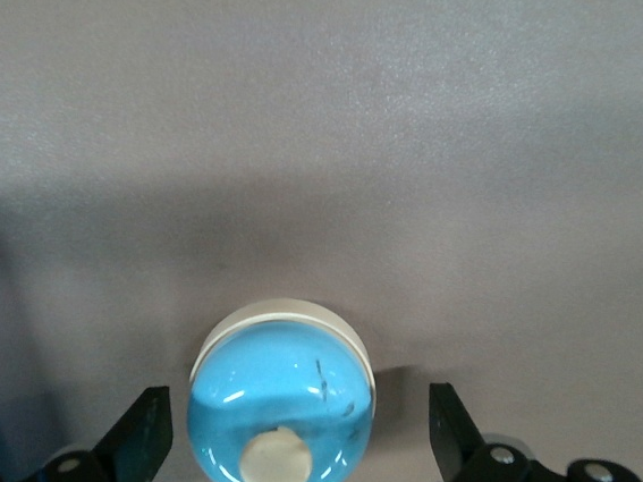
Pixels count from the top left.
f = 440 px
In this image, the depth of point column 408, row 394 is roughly 163 millimeters.
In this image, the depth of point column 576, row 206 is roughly 152 millimeters.
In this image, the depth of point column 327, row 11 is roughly 135 millimeters.
